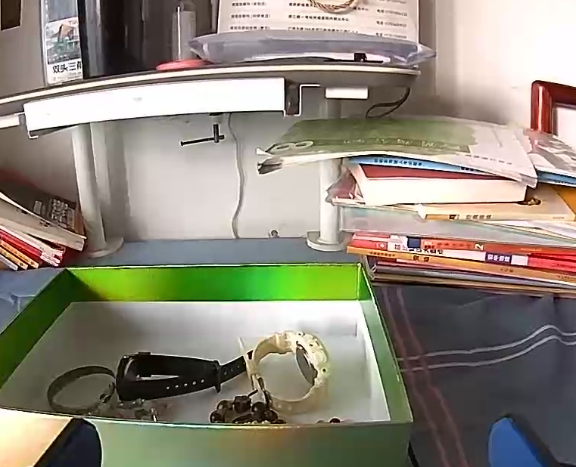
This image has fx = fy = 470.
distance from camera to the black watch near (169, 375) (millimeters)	348
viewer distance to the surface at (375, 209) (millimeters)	462
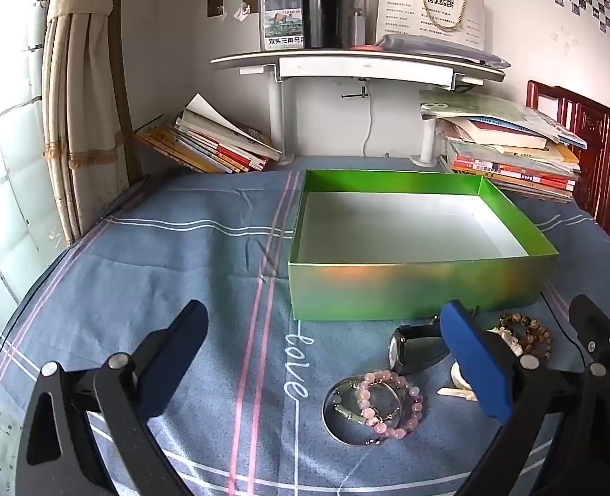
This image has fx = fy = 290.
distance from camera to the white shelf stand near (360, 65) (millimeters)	315
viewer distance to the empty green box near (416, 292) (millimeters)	237
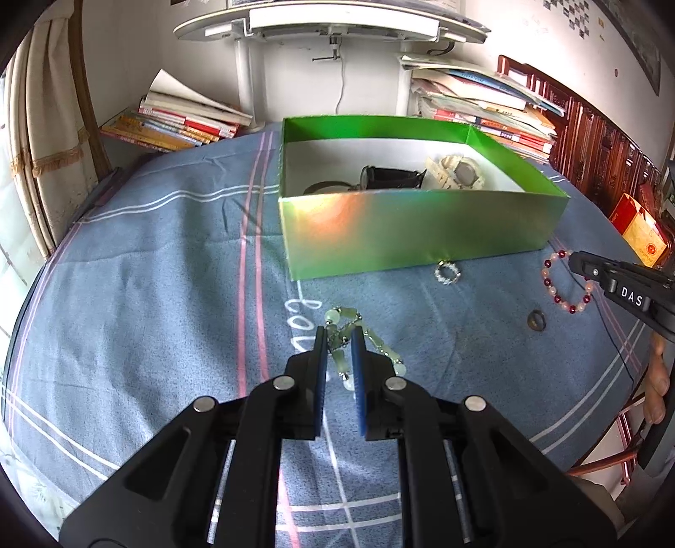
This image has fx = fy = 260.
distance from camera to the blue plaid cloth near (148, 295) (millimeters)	183
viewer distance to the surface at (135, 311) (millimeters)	171
